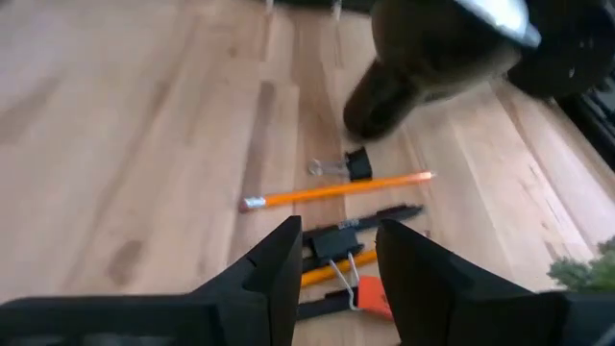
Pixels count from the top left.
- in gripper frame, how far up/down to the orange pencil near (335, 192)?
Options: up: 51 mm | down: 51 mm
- down: 51 mm
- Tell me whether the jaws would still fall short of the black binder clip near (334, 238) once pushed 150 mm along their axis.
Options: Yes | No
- No
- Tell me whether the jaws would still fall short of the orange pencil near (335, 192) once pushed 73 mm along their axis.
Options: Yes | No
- Yes
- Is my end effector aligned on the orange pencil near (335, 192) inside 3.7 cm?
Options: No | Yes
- No
